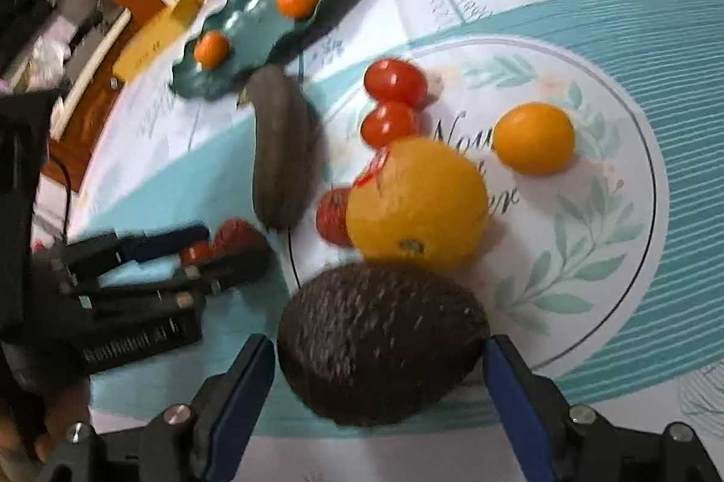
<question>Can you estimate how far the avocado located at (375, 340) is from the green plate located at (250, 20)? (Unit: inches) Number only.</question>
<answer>15.9</answer>
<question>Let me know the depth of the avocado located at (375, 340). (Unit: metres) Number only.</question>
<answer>0.103</answer>
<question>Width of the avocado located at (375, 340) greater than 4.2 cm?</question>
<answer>Yes.</answer>
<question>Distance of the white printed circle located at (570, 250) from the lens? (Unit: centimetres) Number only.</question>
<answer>13.8</answer>
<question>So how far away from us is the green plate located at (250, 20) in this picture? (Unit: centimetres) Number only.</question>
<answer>35.2</answer>
